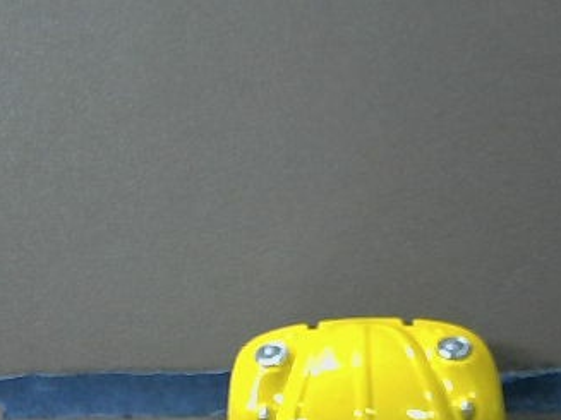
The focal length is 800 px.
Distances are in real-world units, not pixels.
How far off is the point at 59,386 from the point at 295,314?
51 millimetres

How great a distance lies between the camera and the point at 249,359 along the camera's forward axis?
13.1 cm

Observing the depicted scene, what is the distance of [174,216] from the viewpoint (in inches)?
6.52

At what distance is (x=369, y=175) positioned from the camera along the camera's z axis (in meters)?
0.161

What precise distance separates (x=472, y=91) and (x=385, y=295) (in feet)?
0.146

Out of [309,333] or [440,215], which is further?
[440,215]

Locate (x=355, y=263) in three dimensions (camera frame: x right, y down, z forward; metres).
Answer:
(0.015, 0.011, 0.160)

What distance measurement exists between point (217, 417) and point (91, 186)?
5.4 centimetres

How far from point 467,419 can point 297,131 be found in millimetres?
69

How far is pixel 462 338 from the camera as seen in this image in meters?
0.130

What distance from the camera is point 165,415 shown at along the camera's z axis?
0.163 m

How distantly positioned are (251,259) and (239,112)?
0.100 feet

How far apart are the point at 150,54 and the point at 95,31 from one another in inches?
0.50

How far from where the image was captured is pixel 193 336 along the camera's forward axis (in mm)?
163

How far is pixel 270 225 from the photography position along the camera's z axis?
16.3 cm

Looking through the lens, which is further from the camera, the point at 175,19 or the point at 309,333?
the point at 175,19

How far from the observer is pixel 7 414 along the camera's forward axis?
167mm

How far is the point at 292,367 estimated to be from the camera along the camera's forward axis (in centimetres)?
12.7

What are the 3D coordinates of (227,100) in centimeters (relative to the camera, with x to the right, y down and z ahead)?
(-1.1, -2.3, 16.6)

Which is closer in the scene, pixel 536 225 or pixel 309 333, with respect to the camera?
pixel 309 333

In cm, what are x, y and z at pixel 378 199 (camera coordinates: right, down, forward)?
(2.0, -0.2, 16.0)
